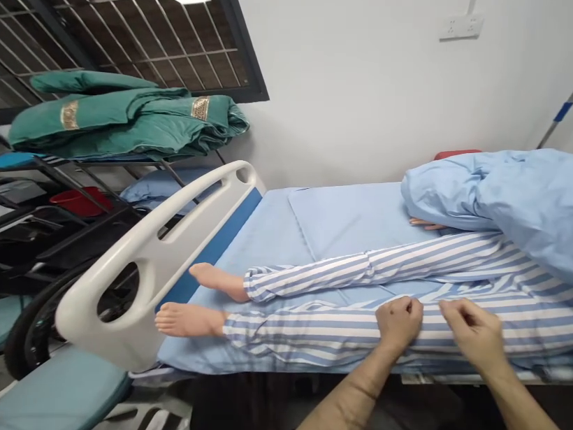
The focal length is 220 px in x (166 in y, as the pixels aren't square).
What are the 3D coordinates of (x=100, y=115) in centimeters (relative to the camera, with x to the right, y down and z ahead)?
(-70.9, -52.1, 107.6)

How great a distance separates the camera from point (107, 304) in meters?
1.32

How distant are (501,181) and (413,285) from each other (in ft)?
1.34

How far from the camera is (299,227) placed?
84.9 cm

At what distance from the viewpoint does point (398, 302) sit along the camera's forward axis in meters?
0.37

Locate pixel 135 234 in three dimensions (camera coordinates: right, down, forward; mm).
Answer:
(-312, 54, 567)

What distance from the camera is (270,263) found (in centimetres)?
72.1

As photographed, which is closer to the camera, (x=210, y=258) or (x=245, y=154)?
(x=210, y=258)

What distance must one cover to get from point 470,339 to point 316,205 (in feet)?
2.57

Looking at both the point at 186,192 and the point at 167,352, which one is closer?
the point at 167,352

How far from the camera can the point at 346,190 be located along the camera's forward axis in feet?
3.42

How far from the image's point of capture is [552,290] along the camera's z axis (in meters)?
0.32

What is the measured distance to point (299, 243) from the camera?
30.32 inches

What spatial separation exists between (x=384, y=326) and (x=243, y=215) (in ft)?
2.47

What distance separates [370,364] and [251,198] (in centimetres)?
89.6

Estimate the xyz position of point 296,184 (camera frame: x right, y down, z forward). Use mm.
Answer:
(87, -293, 1605)

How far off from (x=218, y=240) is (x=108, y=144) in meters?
0.87

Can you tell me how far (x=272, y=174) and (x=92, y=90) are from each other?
0.96 meters

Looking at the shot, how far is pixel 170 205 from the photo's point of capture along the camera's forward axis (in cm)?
65.1

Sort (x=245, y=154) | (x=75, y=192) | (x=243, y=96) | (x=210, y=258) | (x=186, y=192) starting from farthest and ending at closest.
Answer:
(x=75, y=192)
(x=245, y=154)
(x=243, y=96)
(x=210, y=258)
(x=186, y=192)

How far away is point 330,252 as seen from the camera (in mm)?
703

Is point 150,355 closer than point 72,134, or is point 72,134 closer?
point 150,355

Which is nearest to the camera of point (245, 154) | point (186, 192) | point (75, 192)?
point (186, 192)
